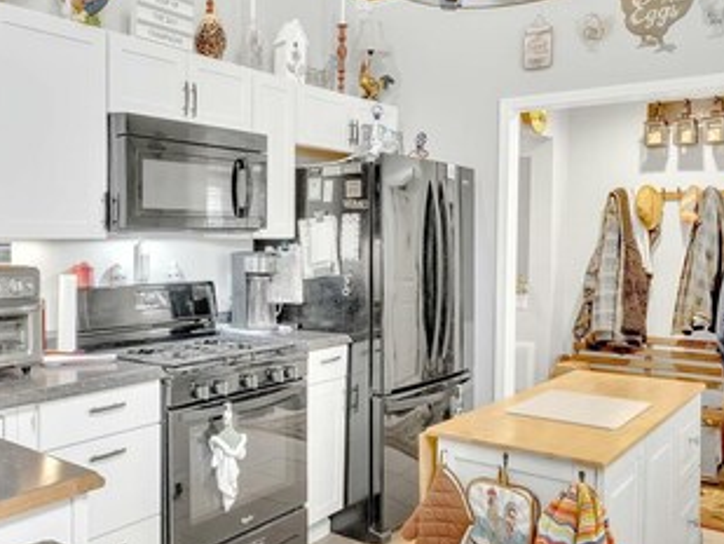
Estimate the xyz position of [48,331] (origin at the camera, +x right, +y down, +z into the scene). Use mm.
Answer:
(-1221, 227, 2730)

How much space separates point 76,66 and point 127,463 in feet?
4.62

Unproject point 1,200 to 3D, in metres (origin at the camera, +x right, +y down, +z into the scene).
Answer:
(-1.22, -0.24, 2.32)

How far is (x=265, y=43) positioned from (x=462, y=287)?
5.46 feet

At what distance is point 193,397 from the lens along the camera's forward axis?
2.58 metres

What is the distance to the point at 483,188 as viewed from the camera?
3965 mm

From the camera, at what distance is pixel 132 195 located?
8.78ft

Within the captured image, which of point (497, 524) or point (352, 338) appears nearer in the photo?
point (497, 524)

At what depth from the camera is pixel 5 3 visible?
235cm

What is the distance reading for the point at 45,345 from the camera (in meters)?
2.70

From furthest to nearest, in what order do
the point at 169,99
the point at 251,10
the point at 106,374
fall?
the point at 251,10 → the point at 169,99 → the point at 106,374

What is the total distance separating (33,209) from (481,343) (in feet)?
8.15

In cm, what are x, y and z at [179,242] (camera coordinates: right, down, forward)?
(-86, -14, 332)

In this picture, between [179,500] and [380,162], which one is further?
[380,162]

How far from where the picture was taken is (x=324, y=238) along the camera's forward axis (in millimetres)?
3445

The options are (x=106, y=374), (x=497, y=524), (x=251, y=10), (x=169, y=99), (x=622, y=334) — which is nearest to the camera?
(x=497, y=524)

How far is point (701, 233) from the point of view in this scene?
457 centimetres

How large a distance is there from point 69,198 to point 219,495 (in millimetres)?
1228

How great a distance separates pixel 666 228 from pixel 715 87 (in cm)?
164

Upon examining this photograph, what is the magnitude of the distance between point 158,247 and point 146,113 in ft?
2.21

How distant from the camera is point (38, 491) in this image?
3.93ft

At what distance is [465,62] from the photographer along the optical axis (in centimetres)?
395
